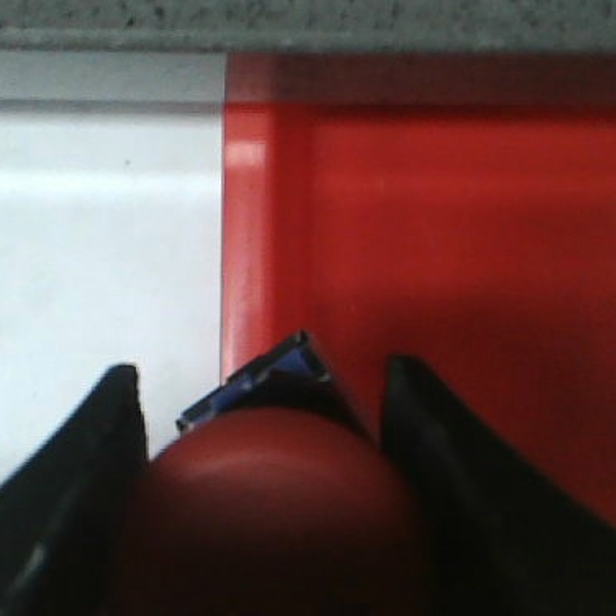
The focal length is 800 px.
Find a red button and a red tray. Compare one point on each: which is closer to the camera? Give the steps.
Red button: pixel (276, 511), depth ≈ 8.4 cm
Red tray: pixel (526, 274), depth ≈ 23.1 cm
Depths: 8.4 < 23.1
Closer to the camera: red button
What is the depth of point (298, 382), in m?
0.111
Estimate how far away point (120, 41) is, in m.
0.152
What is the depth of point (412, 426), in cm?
9.6
